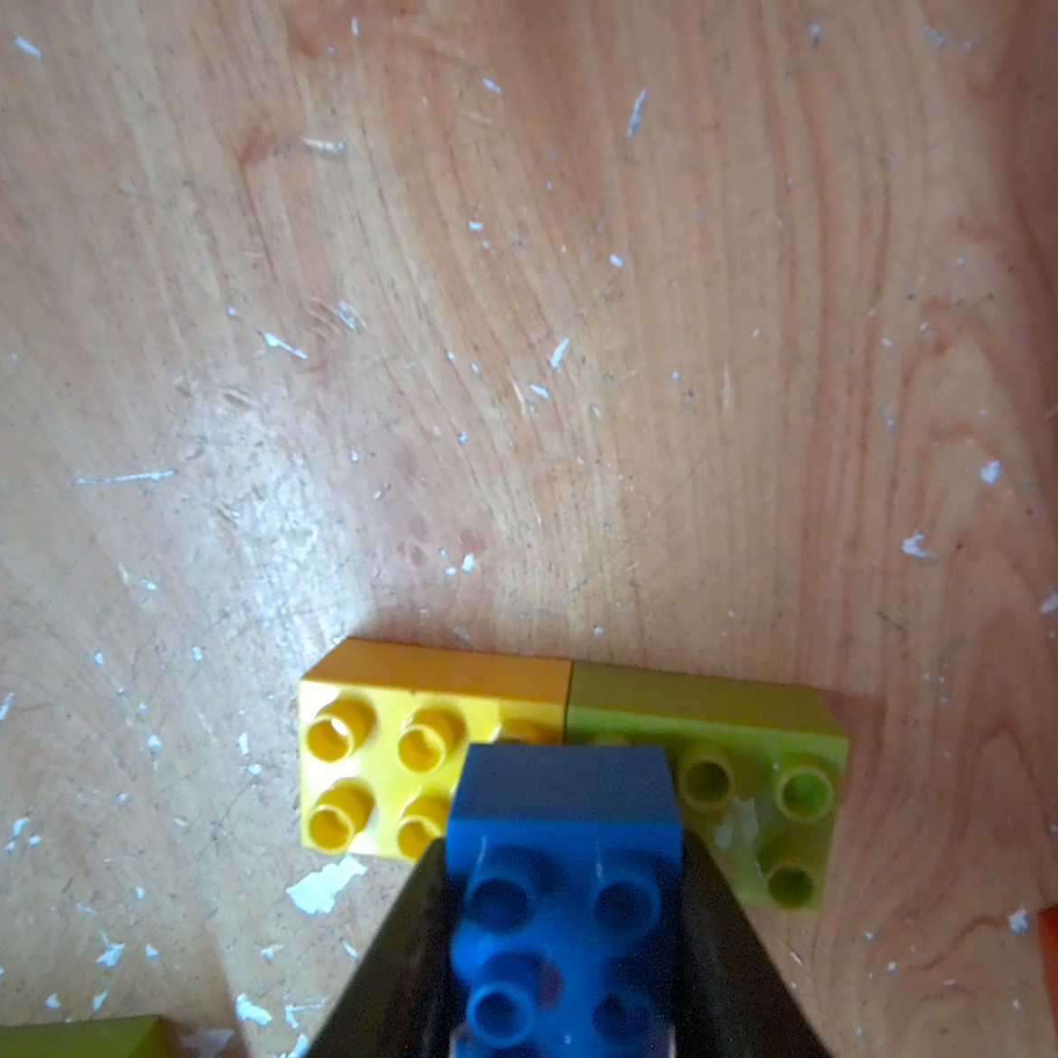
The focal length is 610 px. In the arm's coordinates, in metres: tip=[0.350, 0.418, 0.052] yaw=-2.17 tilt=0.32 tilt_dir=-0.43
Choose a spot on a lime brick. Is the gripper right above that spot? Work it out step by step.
Lime brick: pixel (748, 748)
Going straight down, the gripper lands at: (571, 875)
Offset right in the image ~ 0.030 m
Offset up in the image ~ 0.014 m
Image right, in the arm's axes = (cos(yaw), sin(yaw)) = (cos(-2.17), sin(-2.17)) = (-0.564, -0.826)
Image up, in the arm's axes = (-sin(yaw), cos(yaw)) = (0.826, -0.564)
Move = offset right * image right + offset up * image up = 0.030 * (-0.564, -0.826) + 0.014 * (0.826, -0.564) = (-0.005, -0.033) m
New position = tip + move = (0.350, 0.418) + (-0.005, -0.033) = (0.345, 0.385) m
Distance to move = sqrt((-0.005)**2 + (-0.033)**2) = 0.033 m
Lined up (within 0.02 m)? 0.033 >= 0.02, so no
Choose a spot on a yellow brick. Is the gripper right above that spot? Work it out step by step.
Yellow brick: pixel (375, 757)
Going straight down, the gripper lands at: (571, 875)
Offset right in the image ~ -0.037 m
Offset up in the image ~ 0.010 m
Image right, in the arm's axes = (cos(yaw), sin(yaw)) = (cos(-2.17), sin(-2.17)) = (-0.564, -0.826)
Image up, in the arm's axes = (-sin(yaw), cos(yaw)) = (0.826, -0.564)
Move = offset right * image right + offset up * image up = -0.037 * (-0.564, -0.826) + 0.010 * (0.826, -0.564) = (0.029, 0.025) m
New position = tip + move = (0.350, 0.418) + (0.029, 0.025) = (0.379, 0.443) m
Distance to move = sqrt(0.029**2 + 0.025**2) = 0.038 m
Lined up (within 0.02 m)? 0.038 >= 0.02, so no
